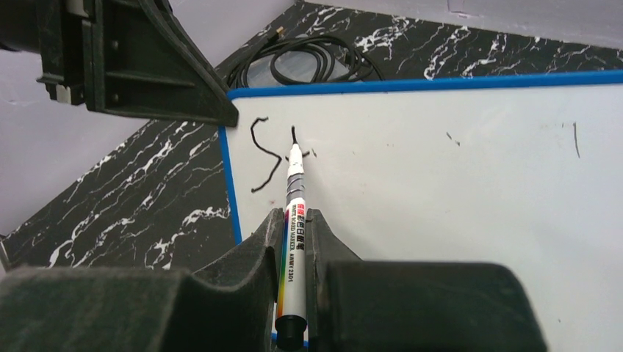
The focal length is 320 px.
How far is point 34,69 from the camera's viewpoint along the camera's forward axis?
1.489 feet

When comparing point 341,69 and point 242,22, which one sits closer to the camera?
point 341,69

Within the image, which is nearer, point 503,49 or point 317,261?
point 317,261

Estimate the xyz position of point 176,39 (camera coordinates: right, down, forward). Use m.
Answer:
(-0.079, -0.082, 0.185)

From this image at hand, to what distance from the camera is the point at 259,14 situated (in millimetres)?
702

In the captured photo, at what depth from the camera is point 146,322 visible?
0.098 feet

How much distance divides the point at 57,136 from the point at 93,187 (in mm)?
110

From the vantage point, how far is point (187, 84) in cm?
19.7

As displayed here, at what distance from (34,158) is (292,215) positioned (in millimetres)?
562

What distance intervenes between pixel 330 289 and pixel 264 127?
0.620 ft

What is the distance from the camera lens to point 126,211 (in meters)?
0.444

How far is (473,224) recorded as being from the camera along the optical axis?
0.187 meters

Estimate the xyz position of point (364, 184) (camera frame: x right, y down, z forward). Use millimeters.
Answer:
(33, 3, 202)

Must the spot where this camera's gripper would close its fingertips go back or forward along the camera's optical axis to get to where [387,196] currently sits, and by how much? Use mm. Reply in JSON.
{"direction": "forward", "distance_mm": 50}

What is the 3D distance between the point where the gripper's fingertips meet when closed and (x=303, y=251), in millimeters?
58

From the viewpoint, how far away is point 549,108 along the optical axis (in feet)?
0.515

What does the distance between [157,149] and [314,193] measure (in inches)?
15.33

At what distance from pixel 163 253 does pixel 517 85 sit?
0.389 metres

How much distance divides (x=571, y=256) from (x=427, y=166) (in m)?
0.090

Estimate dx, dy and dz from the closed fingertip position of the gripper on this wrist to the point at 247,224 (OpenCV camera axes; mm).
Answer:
(-40, 16, 89)

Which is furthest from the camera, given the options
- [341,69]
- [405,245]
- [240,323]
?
[341,69]

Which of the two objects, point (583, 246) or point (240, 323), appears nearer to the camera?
point (240, 323)

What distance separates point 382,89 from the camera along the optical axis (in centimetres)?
18.4

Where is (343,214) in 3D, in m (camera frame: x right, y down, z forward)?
(0.021, 0.024, 0.213)

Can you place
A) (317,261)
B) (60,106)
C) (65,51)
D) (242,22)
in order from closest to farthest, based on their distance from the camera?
(317,261) < (65,51) < (60,106) < (242,22)

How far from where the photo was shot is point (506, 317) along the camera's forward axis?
1.21 inches

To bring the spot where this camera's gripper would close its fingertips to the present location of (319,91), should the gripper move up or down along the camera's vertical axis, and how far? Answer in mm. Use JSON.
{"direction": "up", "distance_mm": 72}
